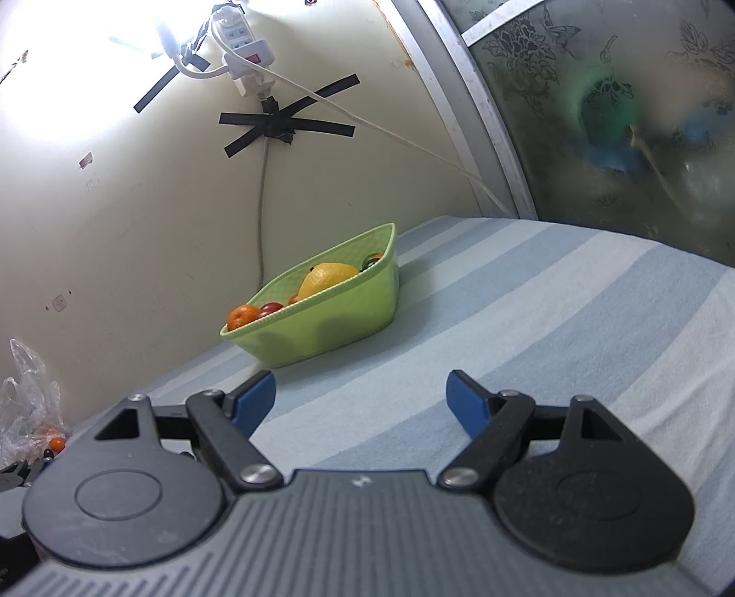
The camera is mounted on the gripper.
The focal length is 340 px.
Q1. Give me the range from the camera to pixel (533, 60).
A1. It's roughly 0.309 meters from the lens.

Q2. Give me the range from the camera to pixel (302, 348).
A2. It's roughly 0.280 meters from the lens.

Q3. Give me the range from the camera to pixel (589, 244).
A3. It's roughly 0.219 meters from the lens.

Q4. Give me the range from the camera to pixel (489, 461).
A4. It's roughly 0.060 meters from the lens.

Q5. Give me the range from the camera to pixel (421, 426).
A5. It's roughly 0.159 meters from the lens.

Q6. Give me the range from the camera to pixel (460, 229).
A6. It's roughly 0.416 meters from the lens.

